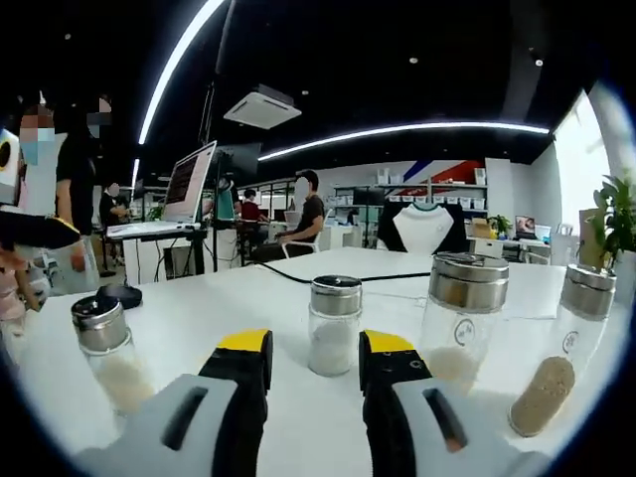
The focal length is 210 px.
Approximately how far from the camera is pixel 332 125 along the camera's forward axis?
385.6cm

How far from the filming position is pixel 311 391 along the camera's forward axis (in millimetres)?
145

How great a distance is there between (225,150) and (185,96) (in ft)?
6.139

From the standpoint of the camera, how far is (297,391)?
0.144 meters

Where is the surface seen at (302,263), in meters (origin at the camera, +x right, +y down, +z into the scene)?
(-0.039, 0.082, 0.658)

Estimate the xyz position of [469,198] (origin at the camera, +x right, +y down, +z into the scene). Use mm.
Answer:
(3431, -879, 3657)

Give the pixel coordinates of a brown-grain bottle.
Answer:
(566, 368)

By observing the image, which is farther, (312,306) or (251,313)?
(251,313)

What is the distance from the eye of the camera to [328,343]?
0.163 metres

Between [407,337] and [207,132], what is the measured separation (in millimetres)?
819

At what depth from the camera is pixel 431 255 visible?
85.7 cm

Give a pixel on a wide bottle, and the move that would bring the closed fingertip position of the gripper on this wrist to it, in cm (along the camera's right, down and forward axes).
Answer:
(465, 318), offset (7.1, -1.1, -4.2)

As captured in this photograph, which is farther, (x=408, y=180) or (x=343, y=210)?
(x=343, y=210)

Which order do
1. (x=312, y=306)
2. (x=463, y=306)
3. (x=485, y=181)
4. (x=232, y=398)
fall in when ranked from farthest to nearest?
(x=485, y=181)
(x=312, y=306)
(x=463, y=306)
(x=232, y=398)

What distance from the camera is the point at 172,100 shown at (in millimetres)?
2231

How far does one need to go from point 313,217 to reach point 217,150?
1.120m

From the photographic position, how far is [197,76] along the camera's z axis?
6.057ft

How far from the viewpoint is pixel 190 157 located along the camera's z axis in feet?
1.969

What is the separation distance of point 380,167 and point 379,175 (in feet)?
1.002
